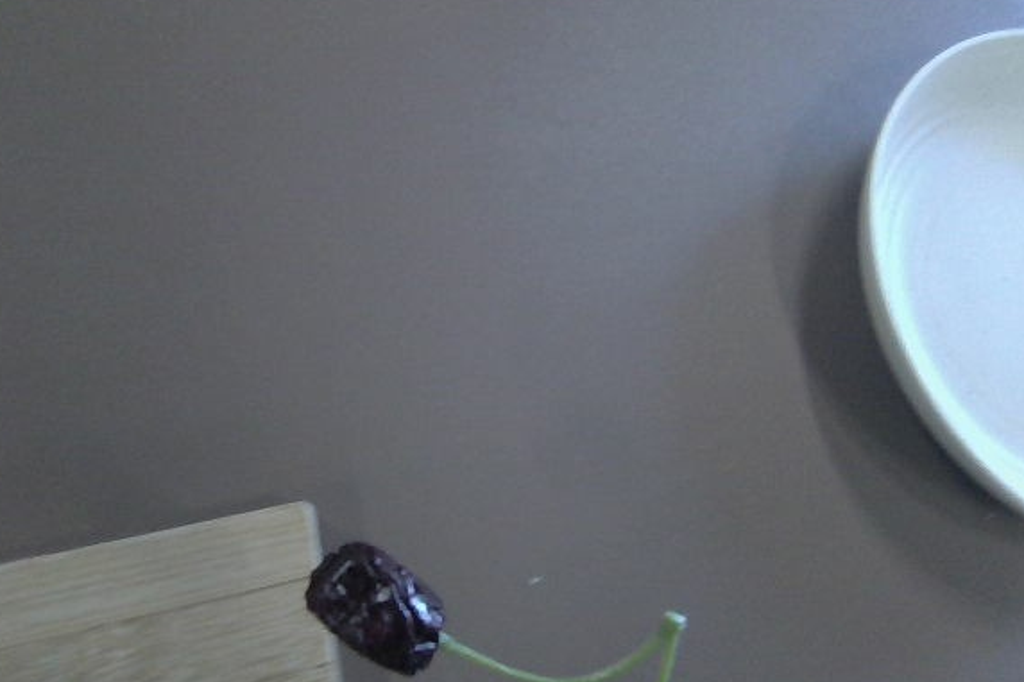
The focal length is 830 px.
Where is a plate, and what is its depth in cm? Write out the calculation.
Pixel: (960, 237)
Edge pixels: (961, 43), (961, 464)
Size in the image = 464 - 43 = 421 px
Physical size ≈ 15.7 cm
Distance = focal length × physical size / size in the image = 830 × 15.7 / 421 = 31.0 cm
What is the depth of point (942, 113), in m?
0.316
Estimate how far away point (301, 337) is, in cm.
25.8
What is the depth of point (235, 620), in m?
0.225
